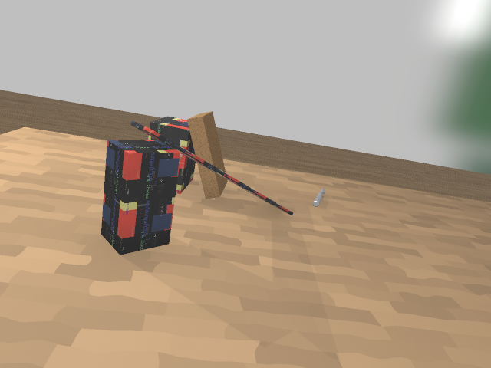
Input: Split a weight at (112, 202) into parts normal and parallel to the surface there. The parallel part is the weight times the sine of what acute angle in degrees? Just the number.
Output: 90
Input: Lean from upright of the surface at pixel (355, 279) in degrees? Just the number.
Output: 90
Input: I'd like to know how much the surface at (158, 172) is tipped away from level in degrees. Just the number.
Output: 90
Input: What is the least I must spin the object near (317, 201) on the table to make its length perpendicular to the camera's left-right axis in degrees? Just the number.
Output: 17
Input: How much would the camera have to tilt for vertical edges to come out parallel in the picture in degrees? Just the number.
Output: 18
